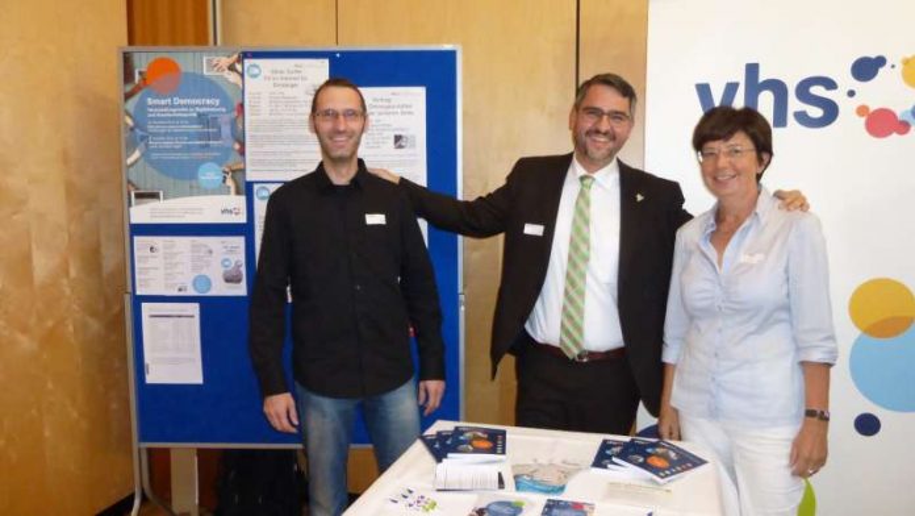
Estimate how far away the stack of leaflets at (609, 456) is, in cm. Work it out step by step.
Opposite edges: (611, 438), (606, 469)
Actual size ≈ 7.0 cm
Size in the image = √((611 − 606)² + (469 − 438)²) = 31 px
Focal length ≈ 700 px
Depth = focal length × actual size ÷ size in the image = 700 × 7.0 ÷ 31 = 158.1 cm
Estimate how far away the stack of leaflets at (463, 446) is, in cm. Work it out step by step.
Opposite edges: (422, 443), (506, 434)
Actual size ≈ 19.4 cm
Size in the image = √((506 − 422)² + (443 − 434)²) = 84 px
Depth = focal length × actual size ÷ size in the image = 700 × 19.4 ÷ 84 = 161.7 cm
